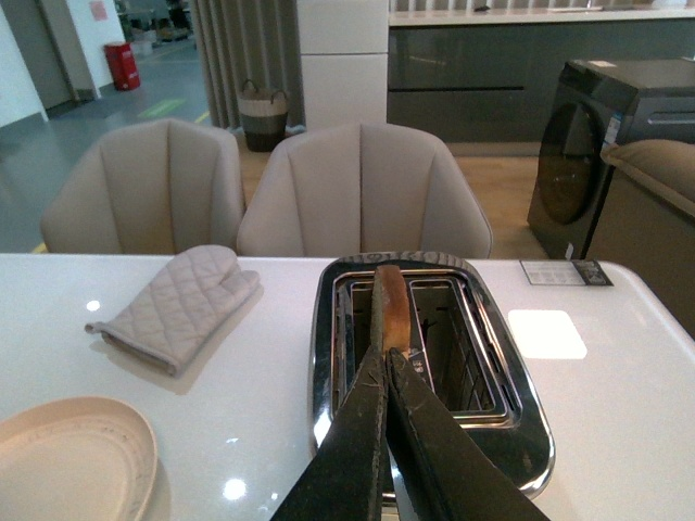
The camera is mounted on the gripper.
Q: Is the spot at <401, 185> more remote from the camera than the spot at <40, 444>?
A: yes
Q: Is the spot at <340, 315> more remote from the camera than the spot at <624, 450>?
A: no
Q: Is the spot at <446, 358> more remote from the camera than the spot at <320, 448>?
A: yes
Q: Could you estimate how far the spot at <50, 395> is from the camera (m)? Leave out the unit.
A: 0.520
